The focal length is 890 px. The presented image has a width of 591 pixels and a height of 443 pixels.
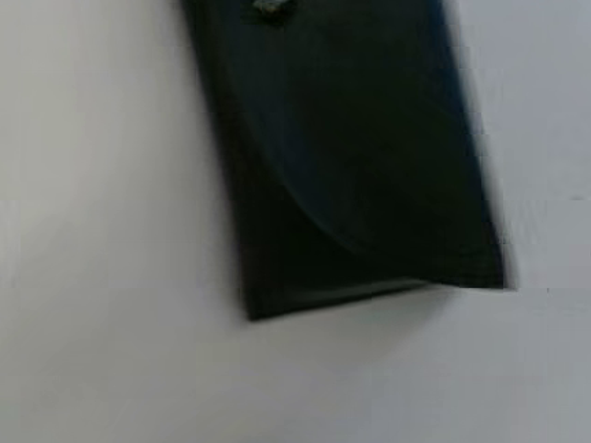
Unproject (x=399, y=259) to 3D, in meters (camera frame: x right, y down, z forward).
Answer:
(0.025, 0.010, 0.225)

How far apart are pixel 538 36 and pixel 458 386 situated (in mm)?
110

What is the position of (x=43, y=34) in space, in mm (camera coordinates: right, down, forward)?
(-68, -50, 235)

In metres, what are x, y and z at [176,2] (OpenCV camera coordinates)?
(-0.034, -0.060, 0.245)

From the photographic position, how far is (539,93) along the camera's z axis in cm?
28.1

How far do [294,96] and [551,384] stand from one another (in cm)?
13.6

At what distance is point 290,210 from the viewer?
0.240 metres

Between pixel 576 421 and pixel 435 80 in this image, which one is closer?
pixel 435 80

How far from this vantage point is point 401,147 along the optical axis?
0.724ft

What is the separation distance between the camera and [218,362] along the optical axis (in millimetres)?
254

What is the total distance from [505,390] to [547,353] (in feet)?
0.060

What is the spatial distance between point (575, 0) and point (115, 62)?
0.143 m

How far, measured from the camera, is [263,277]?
243mm

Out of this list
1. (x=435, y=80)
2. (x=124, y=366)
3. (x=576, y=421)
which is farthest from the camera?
(x=576, y=421)

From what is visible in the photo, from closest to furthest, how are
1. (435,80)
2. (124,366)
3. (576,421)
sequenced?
(435,80)
(124,366)
(576,421)

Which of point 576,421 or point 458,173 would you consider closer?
point 458,173

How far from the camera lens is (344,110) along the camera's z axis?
21.9 cm

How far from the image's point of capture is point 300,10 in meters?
0.215

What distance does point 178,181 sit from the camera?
9.77 inches

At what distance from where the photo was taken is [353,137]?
22.0 cm

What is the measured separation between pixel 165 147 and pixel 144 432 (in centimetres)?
8.2

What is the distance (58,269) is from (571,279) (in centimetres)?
16.0

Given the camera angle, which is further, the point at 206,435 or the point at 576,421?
the point at 576,421
